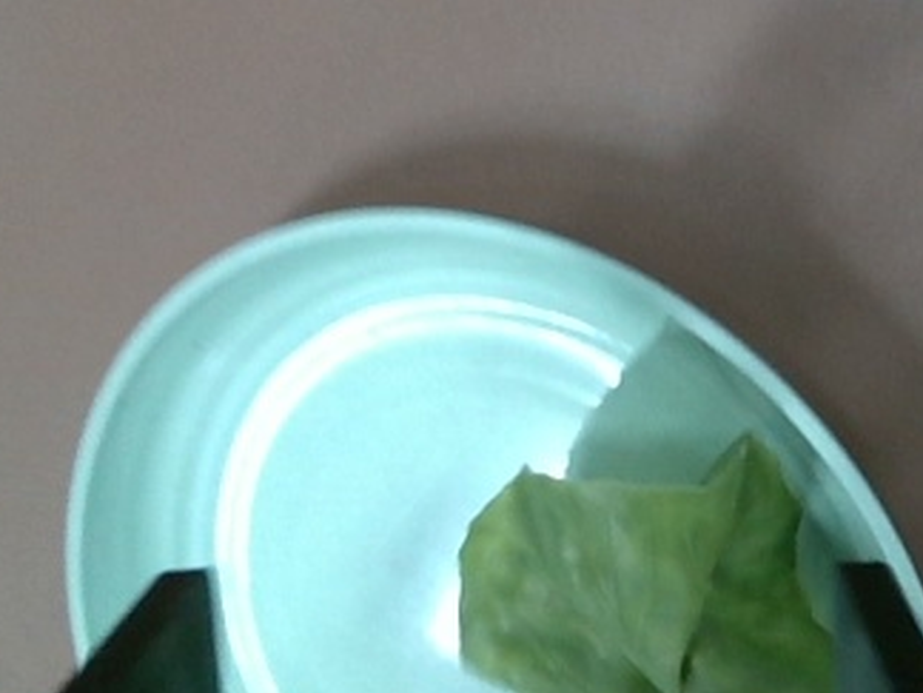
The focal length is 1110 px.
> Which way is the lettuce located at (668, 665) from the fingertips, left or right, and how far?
Right: 2.1 cm.
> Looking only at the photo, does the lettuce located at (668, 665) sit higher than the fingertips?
No.
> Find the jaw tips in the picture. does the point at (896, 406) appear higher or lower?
Higher.
